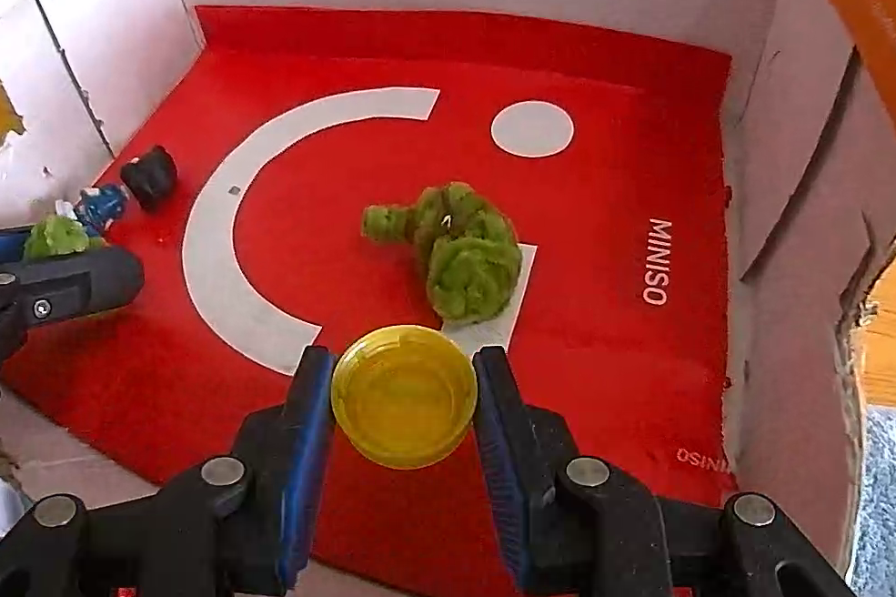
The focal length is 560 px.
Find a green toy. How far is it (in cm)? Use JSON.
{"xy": [467, 246], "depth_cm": 15.0}
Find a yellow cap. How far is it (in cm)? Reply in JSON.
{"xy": [406, 389], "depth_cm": 11.3}
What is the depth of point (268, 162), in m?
0.22
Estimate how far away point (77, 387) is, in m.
0.16
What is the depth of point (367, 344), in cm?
11.6
